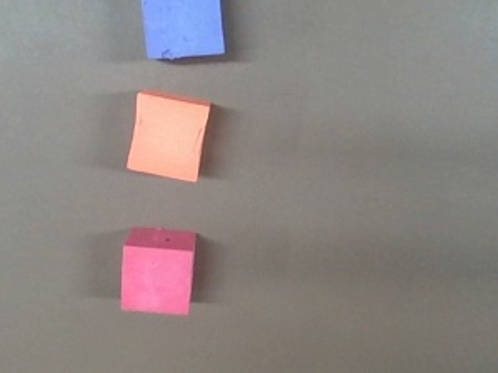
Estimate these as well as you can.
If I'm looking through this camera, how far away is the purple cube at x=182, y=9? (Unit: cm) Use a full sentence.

The purple cube at x=182, y=9 is at a depth of 50.6 centimeters.

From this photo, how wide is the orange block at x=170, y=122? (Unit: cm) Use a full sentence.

The real width of the orange block at x=170, y=122 is roughly 5.5 centimeters.

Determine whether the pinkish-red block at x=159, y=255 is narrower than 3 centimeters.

No

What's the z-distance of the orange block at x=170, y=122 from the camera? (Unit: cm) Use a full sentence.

The orange block at x=170, y=122 has a depth from the camera of 53.1 centimeters.

